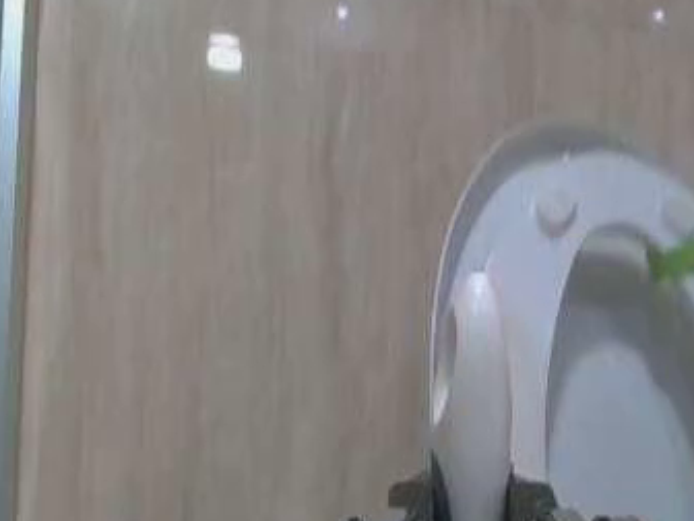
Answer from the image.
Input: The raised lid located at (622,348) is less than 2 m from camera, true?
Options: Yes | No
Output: Yes
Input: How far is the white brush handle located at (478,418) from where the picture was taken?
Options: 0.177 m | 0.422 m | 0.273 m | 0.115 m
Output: 0.177 m
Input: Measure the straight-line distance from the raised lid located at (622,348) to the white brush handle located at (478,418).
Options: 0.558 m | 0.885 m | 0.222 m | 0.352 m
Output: 0.558 m
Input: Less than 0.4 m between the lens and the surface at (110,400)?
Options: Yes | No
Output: No
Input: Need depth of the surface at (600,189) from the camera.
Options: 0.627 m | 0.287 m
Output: 0.627 m
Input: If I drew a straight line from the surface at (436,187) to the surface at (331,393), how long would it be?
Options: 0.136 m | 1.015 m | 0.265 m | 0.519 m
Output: 0.265 m
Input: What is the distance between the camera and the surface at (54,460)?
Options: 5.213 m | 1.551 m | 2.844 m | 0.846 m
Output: 0.846 m
